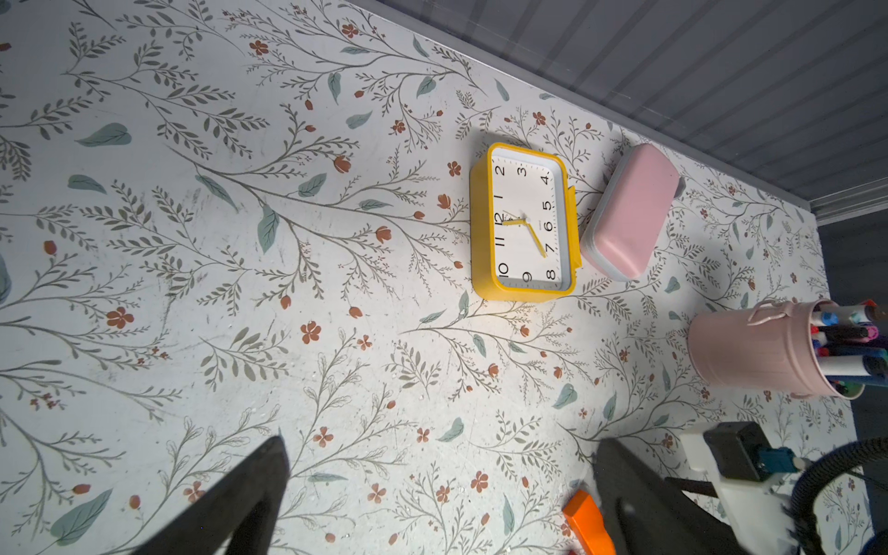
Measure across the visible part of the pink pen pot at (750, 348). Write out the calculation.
Actual span ≈ 9.0 cm
Edge pixels: (773, 390), (781, 302)
Apparent span = √((781 - 773)² + (390 - 302)²) = 88 px
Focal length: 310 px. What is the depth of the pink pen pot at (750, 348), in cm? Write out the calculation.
Depth = focal length · actual span / apparent span = 310 · 9.0 / 88 = 31.7 cm
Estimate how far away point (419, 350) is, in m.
0.288
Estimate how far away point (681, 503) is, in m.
0.067
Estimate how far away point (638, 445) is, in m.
0.347
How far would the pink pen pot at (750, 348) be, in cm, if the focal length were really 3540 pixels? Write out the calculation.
Depth = focal length · actual span / apparent span = 3540 · 9.0 / 88 = 362.0 cm
